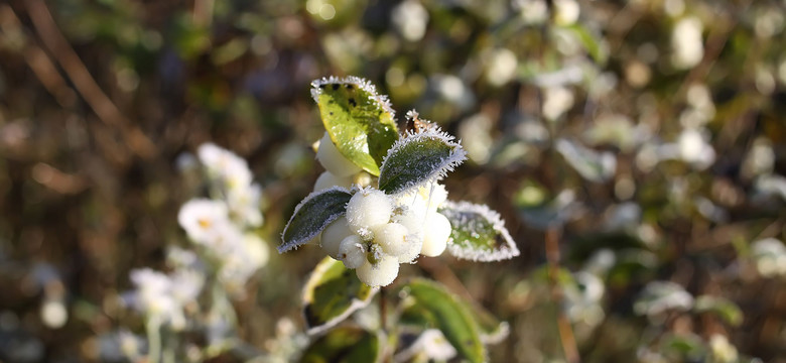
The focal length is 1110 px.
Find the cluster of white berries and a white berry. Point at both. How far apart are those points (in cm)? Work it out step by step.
Cluster of white berries: pixel (381, 222), depth ≈ 24.6 cm
White berry: pixel (368, 210), depth ≈ 24.5 cm
Gap in the image plane ≈ 0.4 cm
Depth gap = 24.6 − 24.5 = 0.1 cm
Straight-line distance = √(gap in the image plane² + depth gap²) = √(0.4² + 0.1²) = 0.4 cm
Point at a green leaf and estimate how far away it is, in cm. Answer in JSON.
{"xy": [356, 119], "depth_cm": 26.7}
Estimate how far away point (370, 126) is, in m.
0.269
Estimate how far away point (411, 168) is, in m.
0.249
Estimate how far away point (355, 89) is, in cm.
26.4
